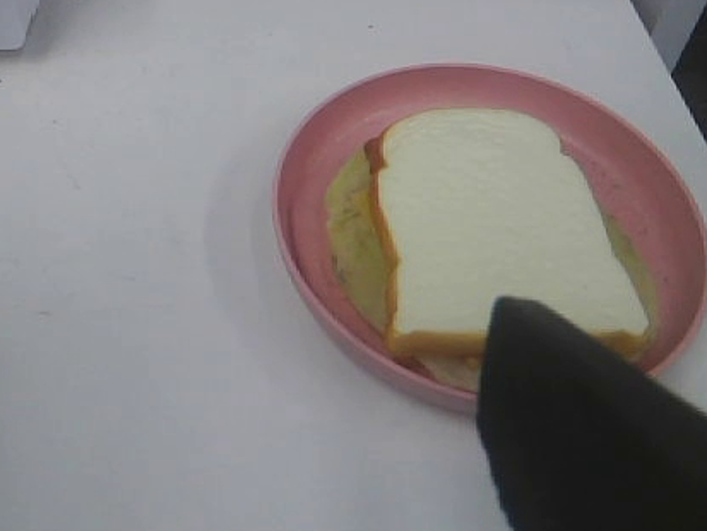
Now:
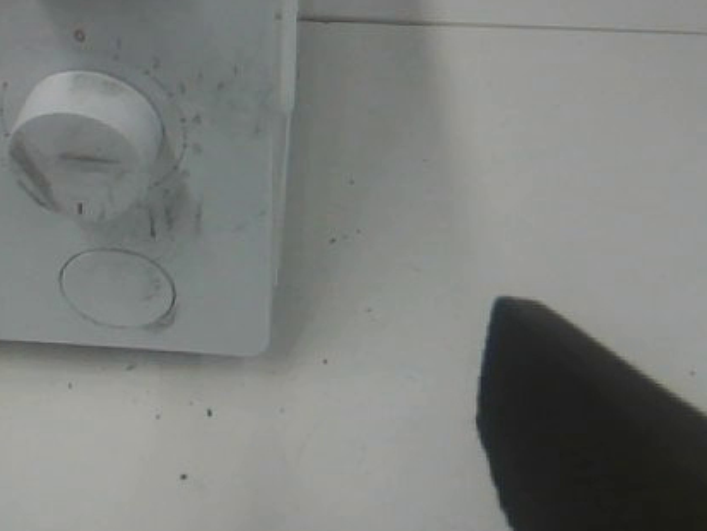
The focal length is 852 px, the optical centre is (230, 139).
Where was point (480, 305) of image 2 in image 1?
[153, 23]
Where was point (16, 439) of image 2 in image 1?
out of view
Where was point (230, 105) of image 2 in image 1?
out of view
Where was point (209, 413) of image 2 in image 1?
out of view
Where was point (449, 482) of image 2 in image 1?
[116, 97]
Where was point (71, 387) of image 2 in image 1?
out of view
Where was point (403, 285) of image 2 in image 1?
[113, 17]
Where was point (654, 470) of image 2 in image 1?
on the gripper
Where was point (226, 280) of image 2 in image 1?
out of view
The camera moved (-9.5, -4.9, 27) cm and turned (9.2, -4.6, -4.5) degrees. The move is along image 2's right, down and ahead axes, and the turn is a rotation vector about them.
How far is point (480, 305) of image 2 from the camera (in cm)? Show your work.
In image 1: (153, 23)
Lens distortion: small
Without the rotation = (153, 23) rotated by (-9.2, 4.6, 4.5) degrees = (226, 158)
Parallax in x = 226 - 480 = -254 px
Pixels from centre = 226 - 230 = -4 px
Depth = (focal length · move right - pixels from centre · move ahead) / parallax = (852 · (-9.5) - (-4) · 27) / (-254) = (-8094 - (-108)) / (-254) = -7986 / (-254) = 31.4 cm
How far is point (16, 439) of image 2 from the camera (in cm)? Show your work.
In image 1: out of view, so can't triangulate
Estimated depth ≈ 27.5 cm
